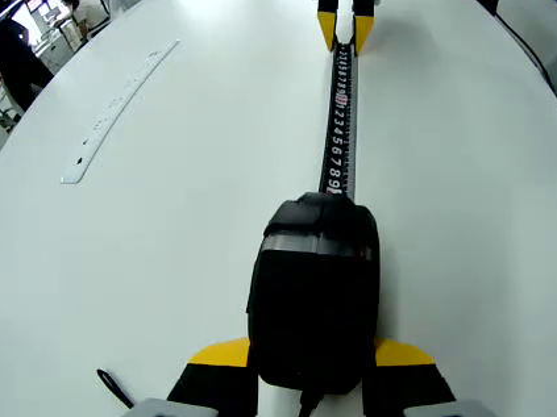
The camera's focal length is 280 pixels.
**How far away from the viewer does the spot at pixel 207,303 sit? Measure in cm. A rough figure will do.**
17 cm from the camera.

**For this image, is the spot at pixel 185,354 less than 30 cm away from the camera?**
yes

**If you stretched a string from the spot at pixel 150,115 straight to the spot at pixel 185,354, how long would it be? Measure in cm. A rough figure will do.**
Roughly 26 cm.

